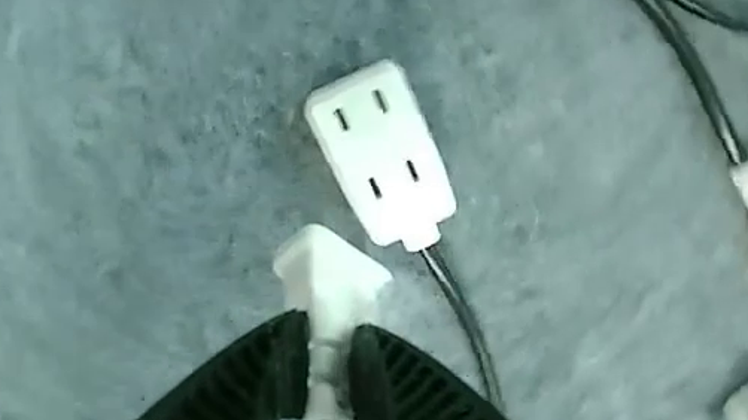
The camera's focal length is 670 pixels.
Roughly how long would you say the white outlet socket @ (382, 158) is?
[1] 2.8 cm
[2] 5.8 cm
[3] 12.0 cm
2
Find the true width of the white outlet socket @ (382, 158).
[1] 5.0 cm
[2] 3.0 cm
2
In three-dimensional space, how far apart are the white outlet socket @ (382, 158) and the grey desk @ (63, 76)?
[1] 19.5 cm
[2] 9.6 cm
2
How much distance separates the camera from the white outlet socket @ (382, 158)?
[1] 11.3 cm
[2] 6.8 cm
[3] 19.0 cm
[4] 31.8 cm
3
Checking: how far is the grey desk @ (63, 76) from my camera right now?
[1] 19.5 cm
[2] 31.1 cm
1
